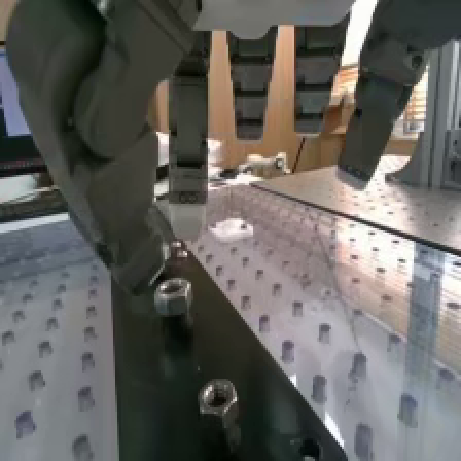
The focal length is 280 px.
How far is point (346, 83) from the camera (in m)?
3.214
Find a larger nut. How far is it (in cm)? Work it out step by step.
Position in the image: (173, 297)
Edges: (155, 297), (192, 297)
Size in pixels = 192 − 155 = 37 px
True size ≈ 2.0 cm
Distance = focal length × true size / size in pixels = 280 × 2.0 / 37 = 15.1 cm
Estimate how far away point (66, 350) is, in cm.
16.1
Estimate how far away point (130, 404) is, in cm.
11.6
